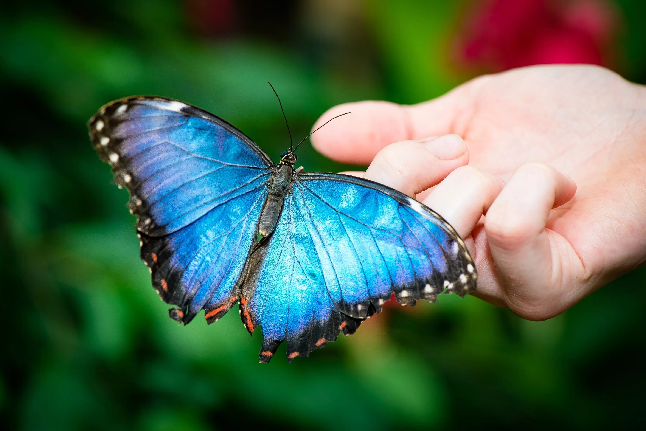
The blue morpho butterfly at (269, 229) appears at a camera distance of 0.17 m.
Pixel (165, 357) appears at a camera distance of 0.24 m.
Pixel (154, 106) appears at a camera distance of 0.17 m.
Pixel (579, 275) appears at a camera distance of 0.16 m.
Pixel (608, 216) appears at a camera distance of 0.17 m.
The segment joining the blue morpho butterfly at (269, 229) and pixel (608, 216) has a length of 0.09 m.
